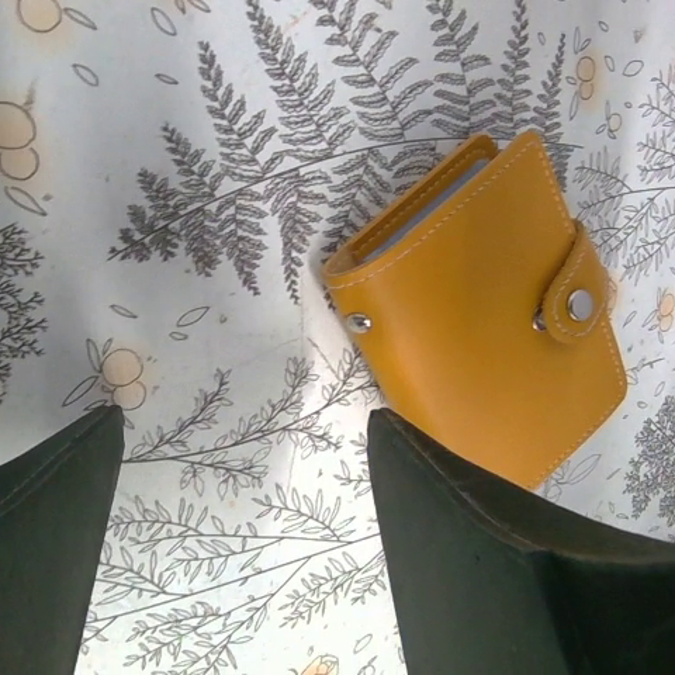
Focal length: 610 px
Tell me if the gripper is on the right or left side of the round metal snap near [580, 298] as shown in the photo. -> Left
are your jaws left of the card holder near [467, 281]? (yes/no) -> Yes
